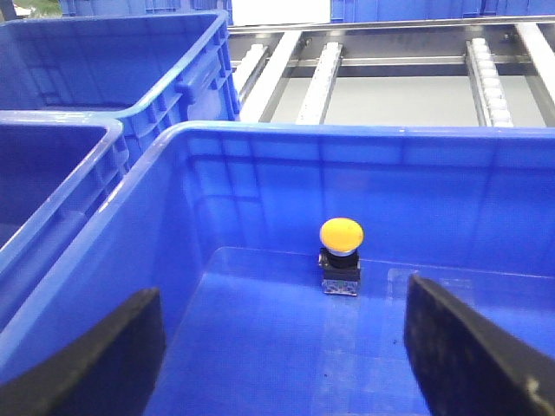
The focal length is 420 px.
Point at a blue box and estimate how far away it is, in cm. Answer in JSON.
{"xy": [212, 221], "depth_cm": 43.8}
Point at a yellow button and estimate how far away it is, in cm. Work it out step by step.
Location: (342, 234)
Endpoints: (320, 234), (362, 234)
Size in pixels = 362 - 320 = 42 px
Real size: about 3.6 cm
Distance from the camera = focal length * real size / size in pixels = 420 * 3.6 / 42 = 36.0 cm
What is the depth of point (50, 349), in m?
0.24
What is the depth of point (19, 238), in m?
0.28
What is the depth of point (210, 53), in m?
0.55
